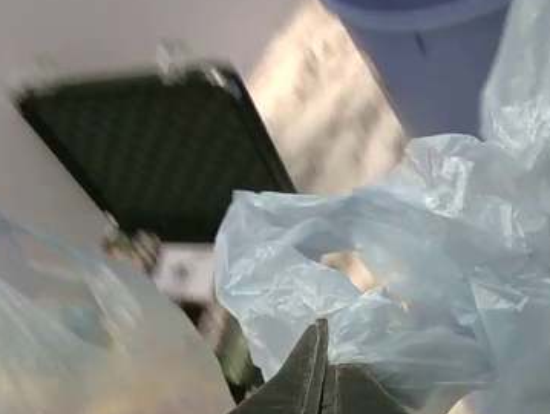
(1) Please report the distance between the lens and the spot at (x=183, y=382).
Solution: 0.487 m
(2) Estimate how far from the lens the spot at (x=117, y=192) is.
Solution: 0.810 m
(3) I want to know how far the spot at (x=204, y=239) is from the camera.
Solution: 0.761 m
(4) How far away from the viewer does the spot at (x=241, y=164) sit?
Solution: 0.664 m
(5) Could you check which is nearer to the camera, the spot at (x=29, y=407) or the spot at (x=438, y=54)?
Solution: the spot at (x=29, y=407)
(6) How far off is the spot at (x=391, y=25) from whoever took this picture?
Solution: 0.452 m
(7) Give an estimate of the distance between the spot at (x=117, y=192) and the spot at (x=241, y=164).
Solution: 0.222 m
